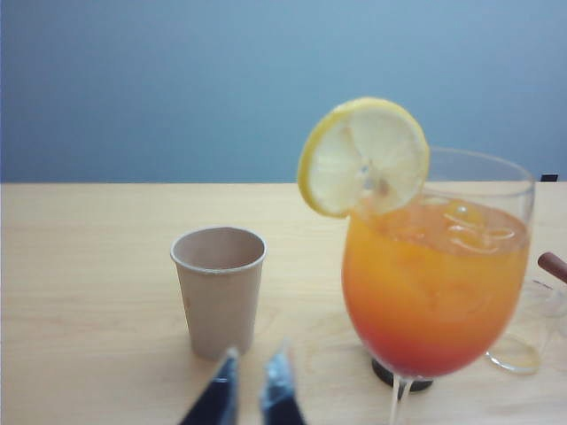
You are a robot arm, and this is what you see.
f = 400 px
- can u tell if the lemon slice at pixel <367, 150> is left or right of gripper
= right
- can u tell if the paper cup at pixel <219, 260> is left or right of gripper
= left
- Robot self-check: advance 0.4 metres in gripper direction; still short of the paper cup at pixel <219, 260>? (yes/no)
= no
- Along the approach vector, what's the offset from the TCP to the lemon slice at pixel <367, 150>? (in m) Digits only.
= 0.099
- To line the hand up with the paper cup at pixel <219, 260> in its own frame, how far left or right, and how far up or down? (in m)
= left 0.056, down 0.129
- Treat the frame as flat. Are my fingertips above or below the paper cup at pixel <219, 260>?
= below
